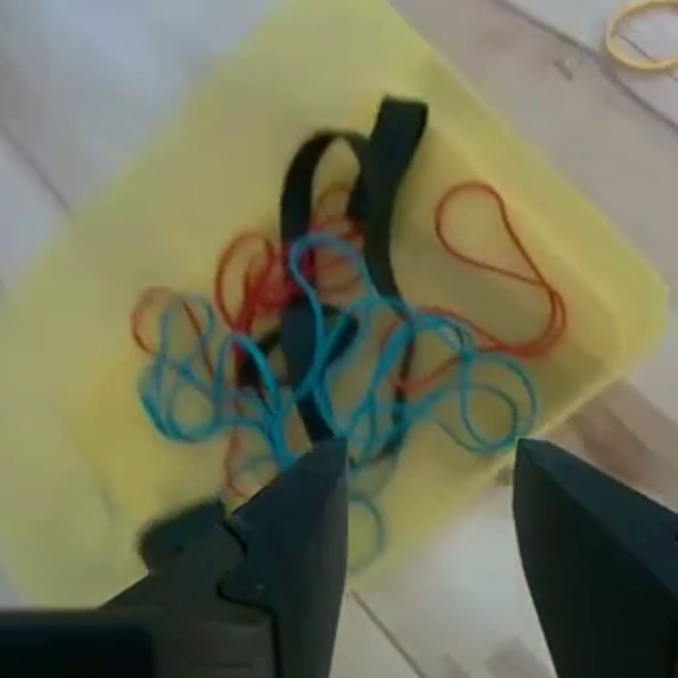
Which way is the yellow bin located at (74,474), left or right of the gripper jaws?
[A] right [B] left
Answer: B
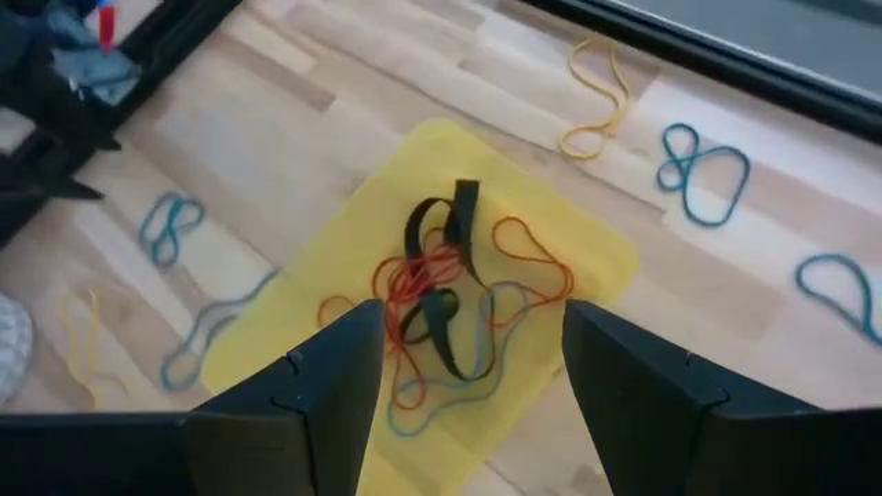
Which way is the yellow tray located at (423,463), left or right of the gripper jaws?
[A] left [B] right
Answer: A
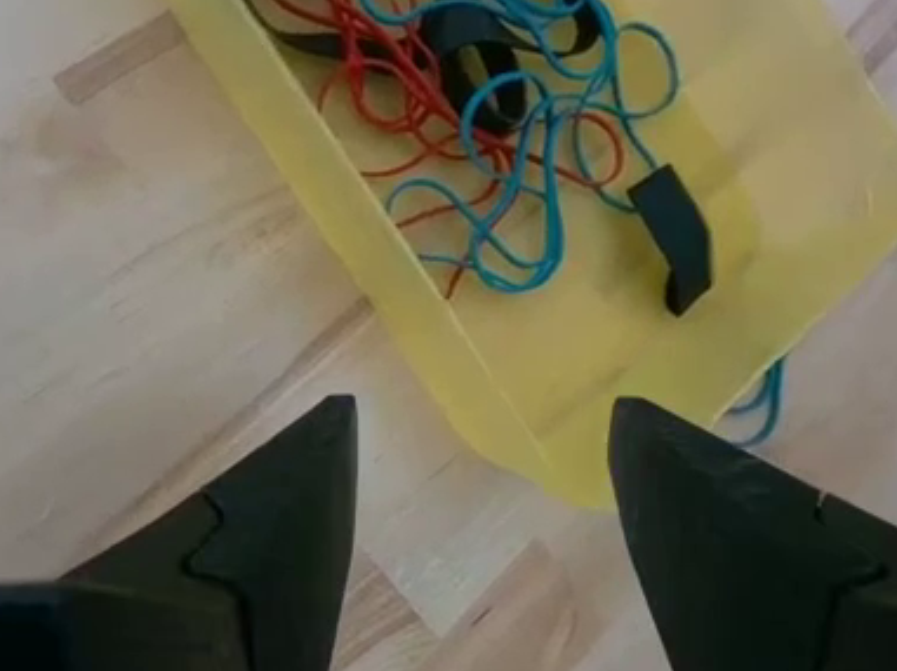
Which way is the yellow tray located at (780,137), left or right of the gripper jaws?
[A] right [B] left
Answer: A
